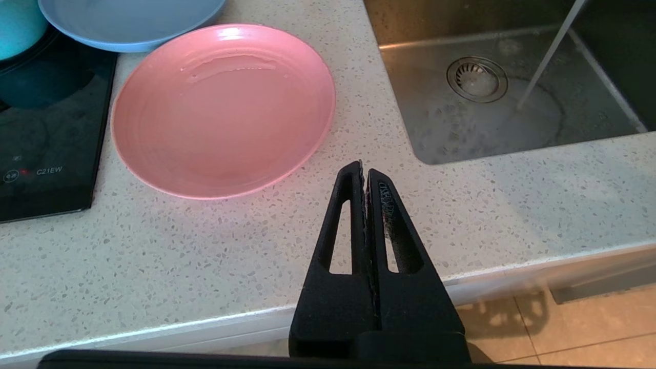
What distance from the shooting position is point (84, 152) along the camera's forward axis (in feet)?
1.005

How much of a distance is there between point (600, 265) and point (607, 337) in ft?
2.946

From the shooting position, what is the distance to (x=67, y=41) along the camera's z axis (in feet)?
1.229

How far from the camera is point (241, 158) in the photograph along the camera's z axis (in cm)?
31.1

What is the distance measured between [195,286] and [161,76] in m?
0.225

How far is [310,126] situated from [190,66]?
0.524 ft

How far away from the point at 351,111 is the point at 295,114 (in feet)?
0.178

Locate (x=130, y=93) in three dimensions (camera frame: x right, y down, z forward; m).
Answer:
(-0.192, -0.093, 0.320)

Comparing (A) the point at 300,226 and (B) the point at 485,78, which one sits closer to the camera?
(A) the point at 300,226

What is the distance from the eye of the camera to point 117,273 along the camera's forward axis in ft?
0.858

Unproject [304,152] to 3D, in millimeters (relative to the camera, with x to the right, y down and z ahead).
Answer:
(-21, -31, 288)

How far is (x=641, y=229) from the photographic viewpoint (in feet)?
0.872

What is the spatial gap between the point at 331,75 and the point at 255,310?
0.216 meters

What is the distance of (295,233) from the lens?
10.73 inches

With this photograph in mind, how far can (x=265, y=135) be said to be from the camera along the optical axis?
0.322 meters

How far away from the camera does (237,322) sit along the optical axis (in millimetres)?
254

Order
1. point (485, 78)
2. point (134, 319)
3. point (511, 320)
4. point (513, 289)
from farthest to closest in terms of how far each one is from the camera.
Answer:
point (511, 320)
point (485, 78)
point (513, 289)
point (134, 319)

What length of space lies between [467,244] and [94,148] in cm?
34.3

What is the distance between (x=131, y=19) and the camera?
1.252 feet

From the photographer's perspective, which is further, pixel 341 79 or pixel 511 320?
pixel 511 320

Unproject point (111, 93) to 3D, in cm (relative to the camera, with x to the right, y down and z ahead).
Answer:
(-22.7, -10.0, 34.4)

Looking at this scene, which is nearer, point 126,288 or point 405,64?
point 126,288

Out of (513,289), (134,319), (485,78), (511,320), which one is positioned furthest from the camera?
(511,320)
